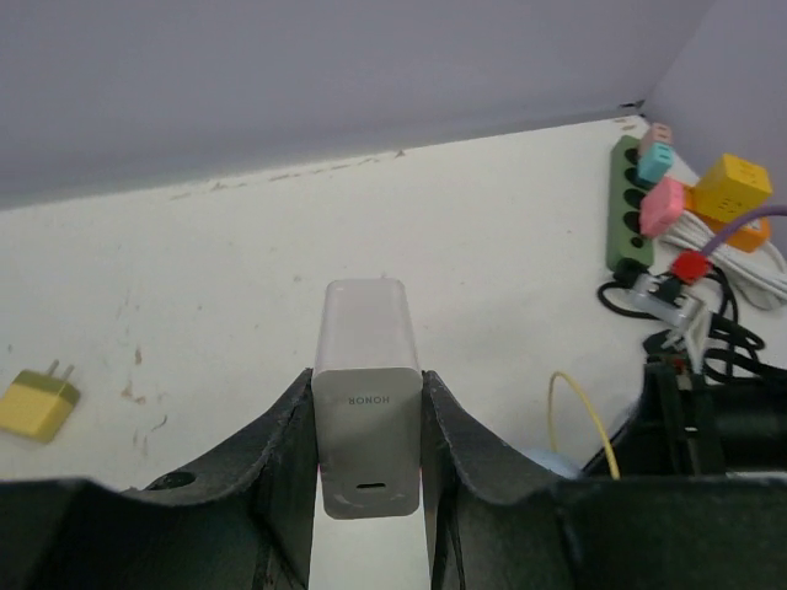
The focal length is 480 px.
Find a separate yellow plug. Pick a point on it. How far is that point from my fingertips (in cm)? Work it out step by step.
Where the fingertips would meet: at (374, 378), depth ≈ 14.8 cm
Separate yellow plug: at (39, 400), depth ≈ 35.8 cm
Forward = object depth − fingertip depth = 35.8 − 14.8 = 21.0 cm
Right of the fingertips ≈ -26.5 cm
Down from the fingertips ≈ 5.2 cm
Distance = √(forward² + right² + down²) = √(21.0² + (-26.5)² + 5.2²) = 34.2 cm
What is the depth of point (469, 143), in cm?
66.4
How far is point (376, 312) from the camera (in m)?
0.150
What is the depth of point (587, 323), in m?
0.530
